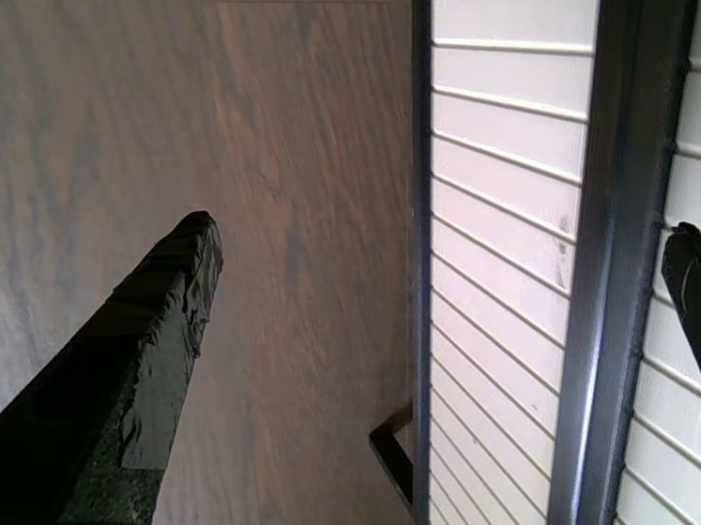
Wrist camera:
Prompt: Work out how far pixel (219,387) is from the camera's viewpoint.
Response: 451 mm.

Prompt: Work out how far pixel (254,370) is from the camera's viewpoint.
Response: 456 mm.

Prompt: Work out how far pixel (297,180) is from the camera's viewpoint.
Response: 416 mm.

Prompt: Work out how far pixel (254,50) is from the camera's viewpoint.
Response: 378 mm.

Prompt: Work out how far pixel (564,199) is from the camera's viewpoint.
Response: 204 mm.

